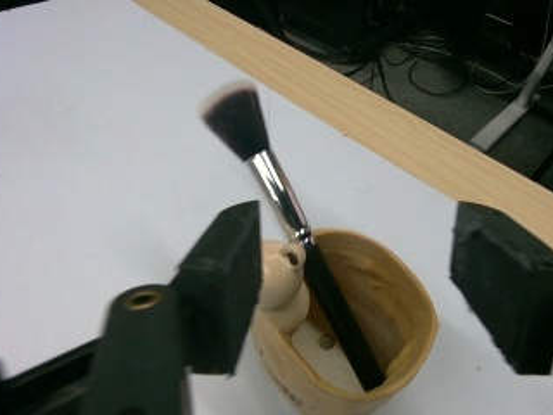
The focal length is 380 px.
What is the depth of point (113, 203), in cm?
27.3
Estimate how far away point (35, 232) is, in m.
0.253
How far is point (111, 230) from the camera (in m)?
0.259
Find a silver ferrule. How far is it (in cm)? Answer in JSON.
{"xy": [266, 168], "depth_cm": 16.0}
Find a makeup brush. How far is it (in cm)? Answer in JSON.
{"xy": [230, 114], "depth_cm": 15.6}
